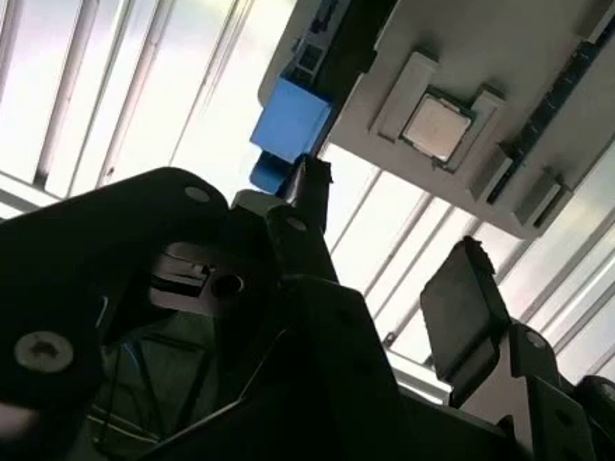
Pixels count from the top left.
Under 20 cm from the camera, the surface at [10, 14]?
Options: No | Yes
No

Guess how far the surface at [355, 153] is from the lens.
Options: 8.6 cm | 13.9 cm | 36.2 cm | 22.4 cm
36.2 cm

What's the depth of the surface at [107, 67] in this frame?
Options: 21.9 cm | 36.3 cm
36.3 cm

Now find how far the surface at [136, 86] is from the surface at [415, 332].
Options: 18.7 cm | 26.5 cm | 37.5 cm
26.5 cm

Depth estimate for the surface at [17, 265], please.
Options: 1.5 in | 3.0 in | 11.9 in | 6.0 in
3.0 in

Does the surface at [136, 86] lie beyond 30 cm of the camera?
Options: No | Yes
Yes

